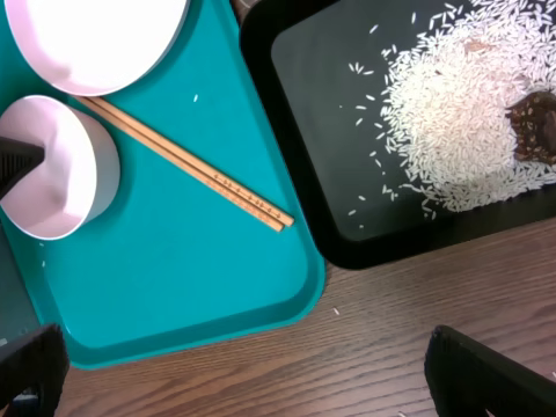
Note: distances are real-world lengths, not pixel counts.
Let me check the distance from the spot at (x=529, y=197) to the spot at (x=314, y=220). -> approx. 5.4in
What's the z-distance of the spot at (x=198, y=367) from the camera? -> approx. 13.5in
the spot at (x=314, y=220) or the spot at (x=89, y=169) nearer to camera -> the spot at (x=314, y=220)
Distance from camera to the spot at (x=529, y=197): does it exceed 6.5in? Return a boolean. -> true
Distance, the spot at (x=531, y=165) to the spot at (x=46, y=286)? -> approx. 17.1in
